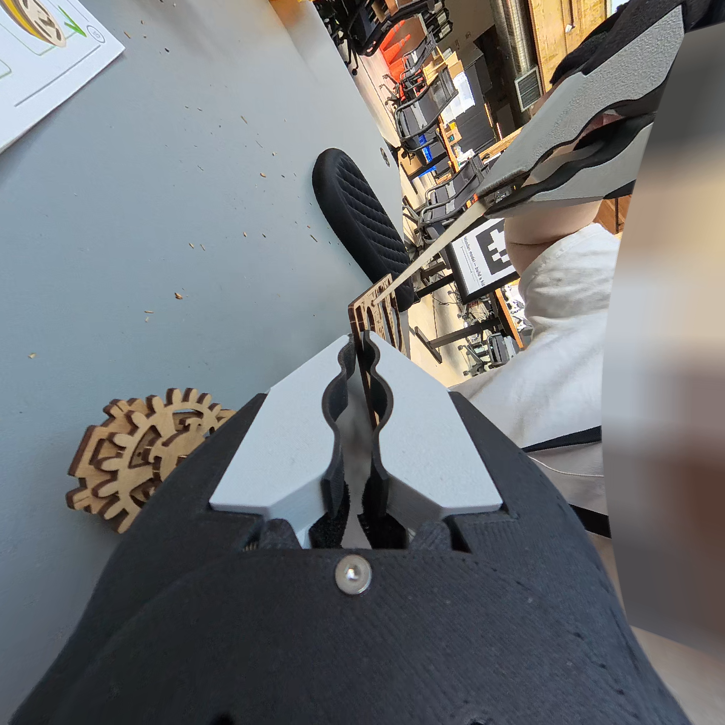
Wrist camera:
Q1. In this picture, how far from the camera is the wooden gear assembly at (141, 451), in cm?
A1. About 8.7cm.

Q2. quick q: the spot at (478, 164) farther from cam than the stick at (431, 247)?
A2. yes

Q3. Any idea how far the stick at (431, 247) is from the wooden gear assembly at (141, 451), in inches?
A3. Around 6.2in, point to point.

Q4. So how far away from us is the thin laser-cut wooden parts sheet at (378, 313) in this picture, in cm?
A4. That's 17.9cm.

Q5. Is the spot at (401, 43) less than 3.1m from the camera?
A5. no

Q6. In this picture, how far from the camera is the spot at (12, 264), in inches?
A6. It's roughly 3.6in from the lens.

